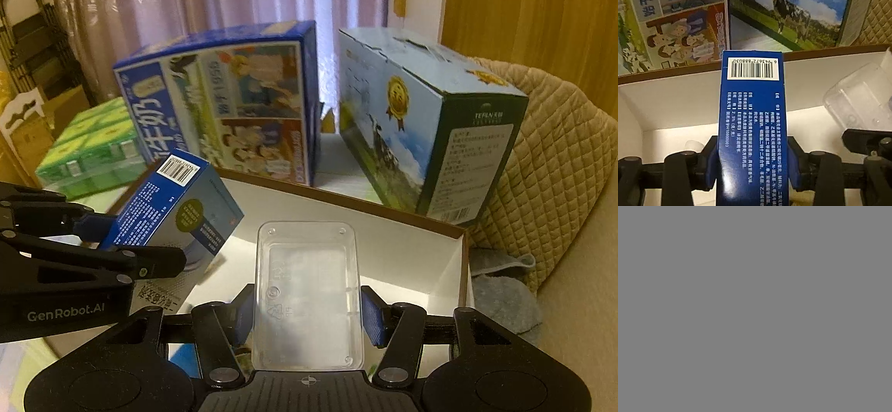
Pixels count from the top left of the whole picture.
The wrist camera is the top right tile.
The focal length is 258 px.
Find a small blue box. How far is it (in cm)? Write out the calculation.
Pixel: (752, 122)
Edge pixels: (718, 131), (786, 131)
Apparent span = 786 - 718 = 68 px
Physical span: about 3.7 cm
Distance from the camera = focal length * physical span / apparent span = 258 * 3.7 / 68 = 14.0 cm
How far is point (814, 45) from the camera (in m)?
0.398
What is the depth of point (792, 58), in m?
0.282
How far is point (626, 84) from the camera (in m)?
0.258
